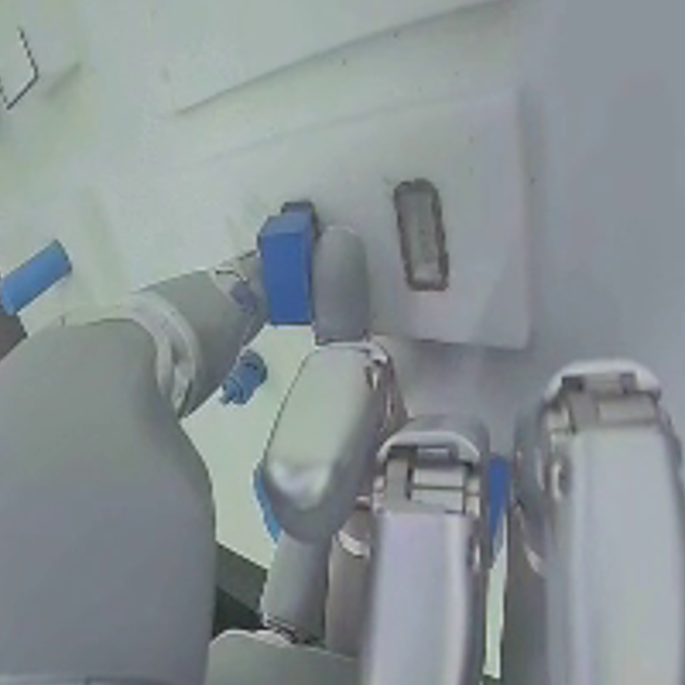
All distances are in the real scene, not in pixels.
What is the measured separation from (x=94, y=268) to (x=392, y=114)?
15.6 centimetres

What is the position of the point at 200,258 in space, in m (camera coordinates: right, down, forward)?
(-0.052, -0.026, 0.166)

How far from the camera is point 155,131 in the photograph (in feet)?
0.493

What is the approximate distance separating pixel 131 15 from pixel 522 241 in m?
0.127

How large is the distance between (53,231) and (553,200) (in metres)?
0.214

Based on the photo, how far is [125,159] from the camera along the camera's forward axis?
0.541 ft

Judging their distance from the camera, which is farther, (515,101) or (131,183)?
(131,183)

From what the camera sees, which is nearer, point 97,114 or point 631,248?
point 631,248

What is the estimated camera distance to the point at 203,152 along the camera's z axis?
14.4cm

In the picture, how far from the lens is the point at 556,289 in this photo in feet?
0.368

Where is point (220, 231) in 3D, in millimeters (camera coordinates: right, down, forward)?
(-41, -31, 153)

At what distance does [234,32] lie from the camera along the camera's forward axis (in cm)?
11.2

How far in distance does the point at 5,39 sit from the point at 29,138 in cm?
5.9

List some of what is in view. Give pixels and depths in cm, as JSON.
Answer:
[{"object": "small blue peg", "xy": [289, 265], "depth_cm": 11.6}]

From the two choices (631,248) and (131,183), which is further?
(131,183)

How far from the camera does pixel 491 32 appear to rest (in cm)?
9.2

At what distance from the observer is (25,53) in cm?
13.3

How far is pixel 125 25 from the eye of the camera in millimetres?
129
